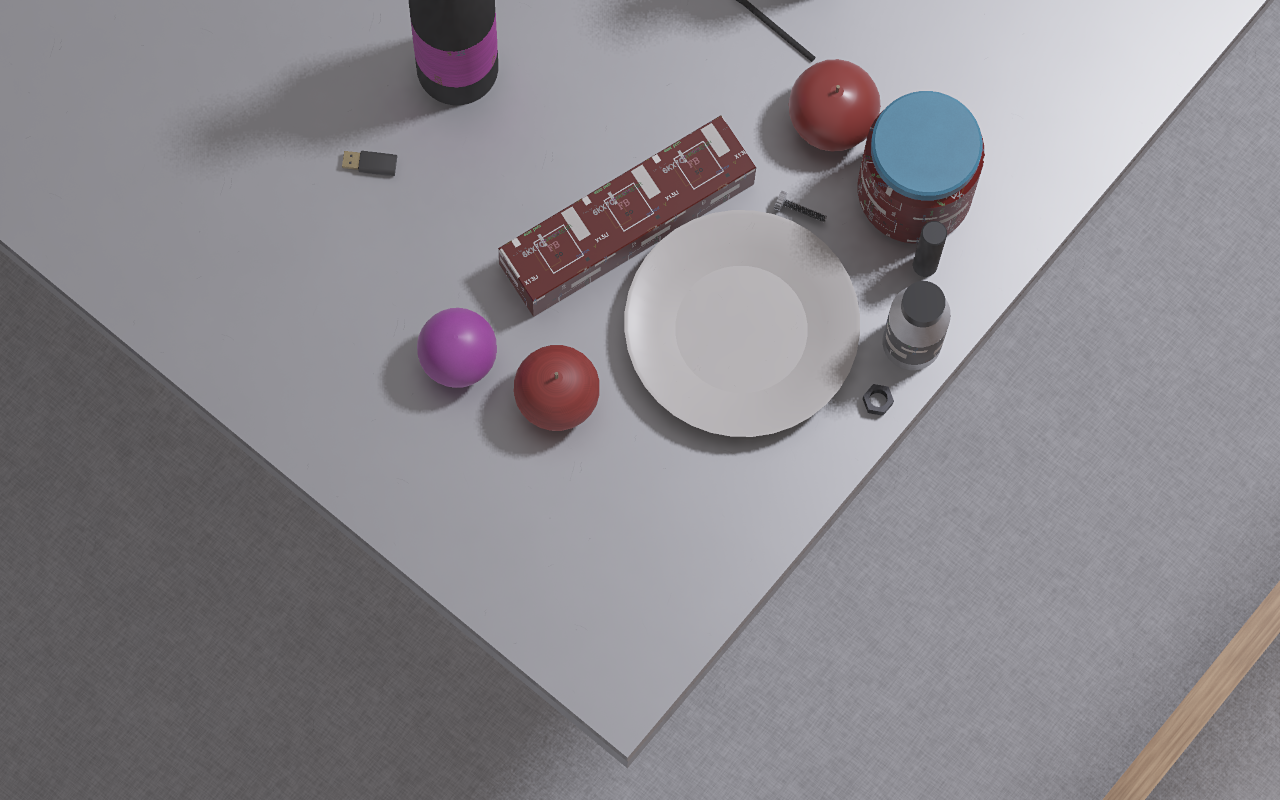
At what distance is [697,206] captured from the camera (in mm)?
2874

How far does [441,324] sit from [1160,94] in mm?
557

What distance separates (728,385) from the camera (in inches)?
112.92

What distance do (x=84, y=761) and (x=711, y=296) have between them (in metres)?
1.08

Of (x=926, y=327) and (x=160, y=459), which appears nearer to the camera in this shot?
(x=926, y=327)

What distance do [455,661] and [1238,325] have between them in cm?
81.1

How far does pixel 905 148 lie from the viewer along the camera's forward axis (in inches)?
110.39

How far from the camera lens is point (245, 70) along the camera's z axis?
2.93 metres

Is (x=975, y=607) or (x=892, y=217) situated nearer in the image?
(x=892, y=217)

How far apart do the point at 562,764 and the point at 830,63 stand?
1.04m

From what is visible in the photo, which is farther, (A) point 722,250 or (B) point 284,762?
(B) point 284,762

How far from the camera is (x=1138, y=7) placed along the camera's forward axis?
116.16 inches

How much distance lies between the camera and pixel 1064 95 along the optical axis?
2932 mm

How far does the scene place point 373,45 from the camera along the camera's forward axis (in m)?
2.93

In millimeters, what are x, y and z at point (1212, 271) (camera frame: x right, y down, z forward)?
(548, -123, 3847)

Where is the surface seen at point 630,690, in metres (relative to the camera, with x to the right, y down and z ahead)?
(-0.007, 0.203, 2.815)

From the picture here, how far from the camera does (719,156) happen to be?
9.427ft
